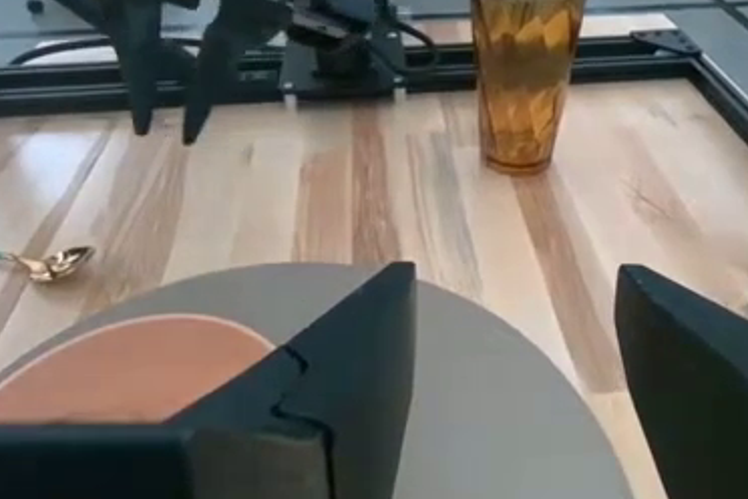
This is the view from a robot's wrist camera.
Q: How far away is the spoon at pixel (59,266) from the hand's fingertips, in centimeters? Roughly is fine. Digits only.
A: 44
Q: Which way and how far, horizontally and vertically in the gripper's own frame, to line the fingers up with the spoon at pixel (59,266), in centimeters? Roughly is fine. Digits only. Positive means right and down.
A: [-28, 16]
